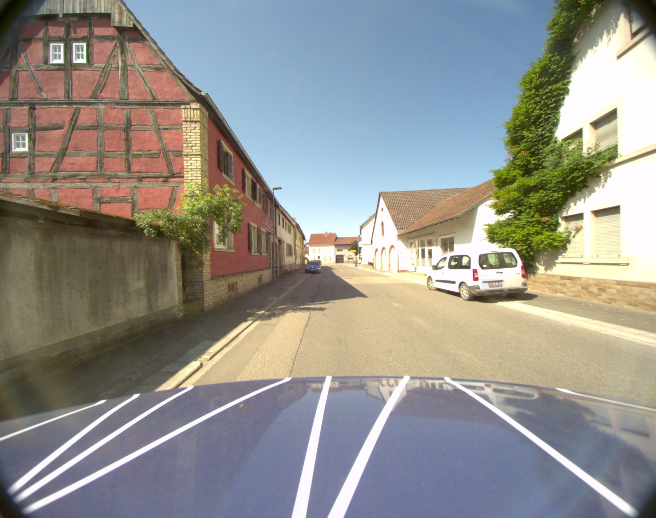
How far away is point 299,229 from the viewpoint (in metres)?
38.3

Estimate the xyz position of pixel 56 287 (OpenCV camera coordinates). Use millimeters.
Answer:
(-3767, 357, 3186)

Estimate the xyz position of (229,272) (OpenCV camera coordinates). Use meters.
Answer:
(-3.85, 0.41, 8.87)

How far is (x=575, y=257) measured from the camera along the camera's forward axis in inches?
296

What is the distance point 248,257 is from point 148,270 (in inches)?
257

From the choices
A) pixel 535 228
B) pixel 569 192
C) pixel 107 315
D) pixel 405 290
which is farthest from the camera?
pixel 405 290

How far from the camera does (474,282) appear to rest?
7.51m

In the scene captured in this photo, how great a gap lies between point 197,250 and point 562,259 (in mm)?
11807

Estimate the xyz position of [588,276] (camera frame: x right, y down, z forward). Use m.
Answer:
(7.95, 0.46, 7.07)

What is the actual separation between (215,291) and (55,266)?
14.5ft

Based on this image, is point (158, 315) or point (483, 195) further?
point (483, 195)

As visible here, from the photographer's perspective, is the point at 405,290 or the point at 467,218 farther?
the point at 467,218

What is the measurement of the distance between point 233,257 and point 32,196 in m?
5.55

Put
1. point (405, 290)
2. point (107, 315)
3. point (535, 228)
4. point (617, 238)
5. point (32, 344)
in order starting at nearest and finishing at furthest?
point (32, 344) < point (107, 315) < point (617, 238) < point (535, 228) < point (405, 290)

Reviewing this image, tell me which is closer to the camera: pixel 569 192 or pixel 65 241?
pixel 65 241

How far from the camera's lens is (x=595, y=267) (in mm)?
6783

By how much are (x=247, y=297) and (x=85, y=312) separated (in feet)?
22.0

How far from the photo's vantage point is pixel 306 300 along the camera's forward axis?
9419mm

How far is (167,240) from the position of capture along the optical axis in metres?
5.50

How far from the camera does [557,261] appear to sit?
8.13 m

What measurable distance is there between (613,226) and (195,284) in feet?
39.0

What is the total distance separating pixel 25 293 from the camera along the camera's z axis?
112 inches

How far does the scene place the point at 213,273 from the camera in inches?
298
